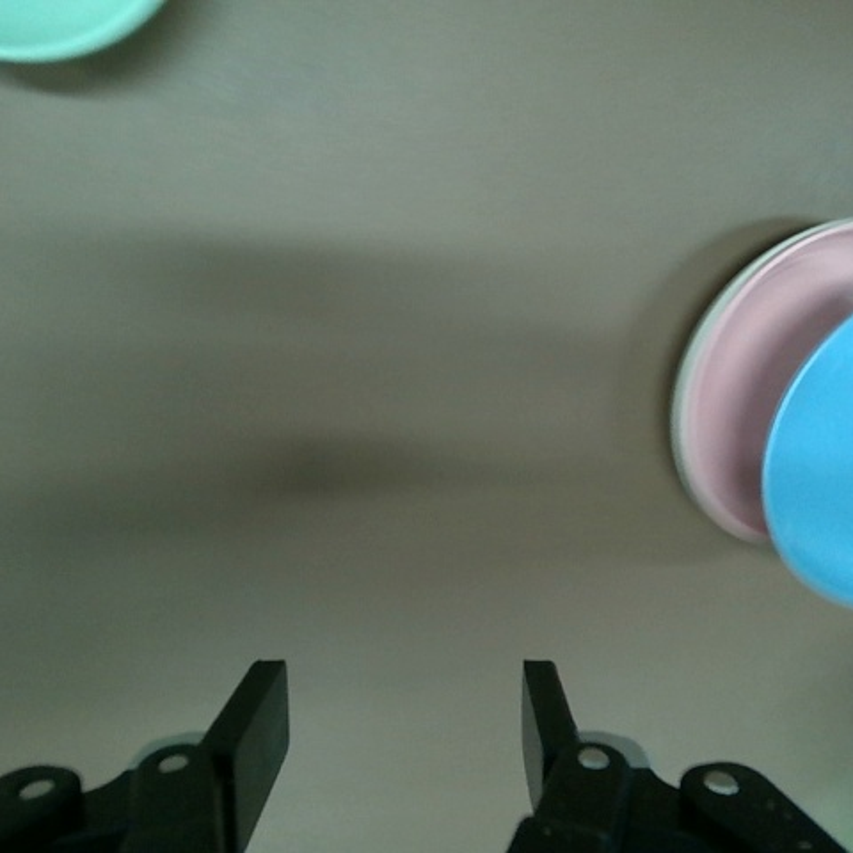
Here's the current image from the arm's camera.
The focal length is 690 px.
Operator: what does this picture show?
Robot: it shows a black two-fingered gripper over a mostly bare grey surface, with blue, pink and mint green round dishes partly in view at the edges.
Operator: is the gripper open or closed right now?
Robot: the gripper is open, with a wide gap between its two fingers.
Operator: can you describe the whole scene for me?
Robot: two black gripper fingers reach in from the bottom over a plain greyish surface with soft shadows on it. on the right, a blue round dish overlaps a pink one with a pale rim showing around it, both cut off by the edge of the photo. part of a mint green round dish shows in the top left corner.
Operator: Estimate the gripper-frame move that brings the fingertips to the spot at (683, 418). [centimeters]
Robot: Right by 14.9 cm, up by 5.0 cm, forward by 24.5 cm
